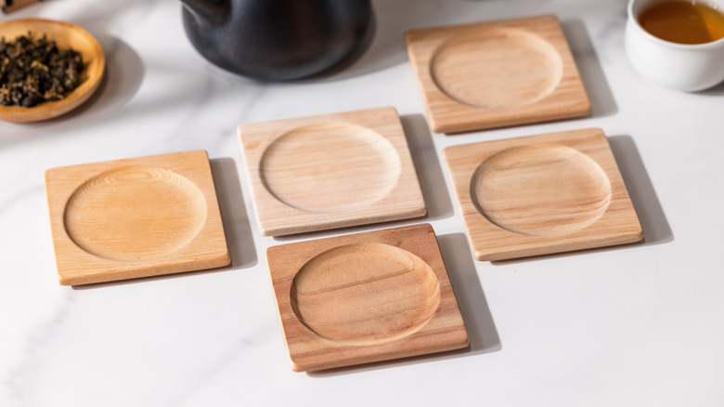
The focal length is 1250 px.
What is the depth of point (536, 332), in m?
0.617
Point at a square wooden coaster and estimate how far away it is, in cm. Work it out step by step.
Position in the image: (365, 298)
Edges: (276, 298), (454, 296)
Span in the image = √((454 − 276)² + (298 − 296)²) = 178 px
Physical span ≈ 8.8 cm
Distance from the camera = focal length × physical span / span in the image = 1250 × 8.8 / 178 = 61.8 cm
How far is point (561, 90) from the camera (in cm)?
70.0
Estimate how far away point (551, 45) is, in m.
0.722
